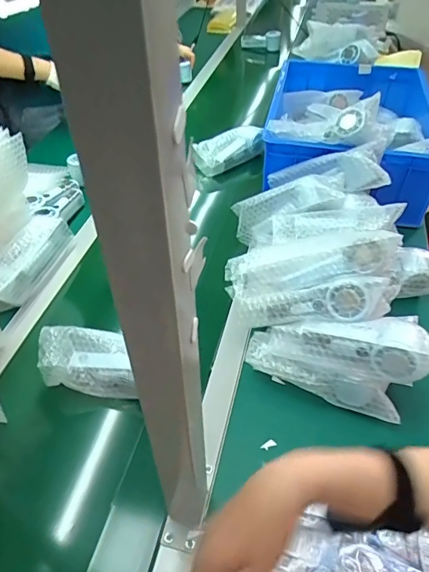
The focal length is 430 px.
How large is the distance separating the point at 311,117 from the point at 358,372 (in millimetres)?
637

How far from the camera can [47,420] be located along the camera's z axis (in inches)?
30.99

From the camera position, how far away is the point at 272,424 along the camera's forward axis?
0.577 meters

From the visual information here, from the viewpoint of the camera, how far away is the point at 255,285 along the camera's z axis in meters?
0.649

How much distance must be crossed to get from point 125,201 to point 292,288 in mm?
453

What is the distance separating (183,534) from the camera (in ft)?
1.607

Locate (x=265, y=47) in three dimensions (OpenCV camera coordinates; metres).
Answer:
(0.184, -0.862, 1.560)

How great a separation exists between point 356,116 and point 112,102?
26.50 inches

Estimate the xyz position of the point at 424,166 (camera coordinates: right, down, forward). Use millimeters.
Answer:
(371, -211, 763)

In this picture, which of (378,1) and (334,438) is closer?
(334,438)

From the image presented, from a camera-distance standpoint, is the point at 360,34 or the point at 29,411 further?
the point at 360,34

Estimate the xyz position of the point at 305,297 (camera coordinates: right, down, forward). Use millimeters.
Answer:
(128, 16, 608)

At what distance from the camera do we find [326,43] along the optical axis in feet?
3.889

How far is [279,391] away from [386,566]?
0.764 ft

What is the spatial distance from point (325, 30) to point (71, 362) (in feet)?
3.679

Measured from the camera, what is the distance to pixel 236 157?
3.413 ft

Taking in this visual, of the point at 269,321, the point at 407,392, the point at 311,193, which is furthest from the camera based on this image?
the point at 311,193

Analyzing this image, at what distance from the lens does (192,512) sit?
0.501m

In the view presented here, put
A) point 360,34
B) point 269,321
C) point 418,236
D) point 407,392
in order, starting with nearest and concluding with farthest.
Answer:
point 407,392
point 269,321
point 418,236
point 360,34

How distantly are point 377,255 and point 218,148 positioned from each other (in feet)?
1.780

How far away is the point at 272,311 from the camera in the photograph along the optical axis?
618 millimetres

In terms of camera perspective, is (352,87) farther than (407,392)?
Yes

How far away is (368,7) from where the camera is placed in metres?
1.340
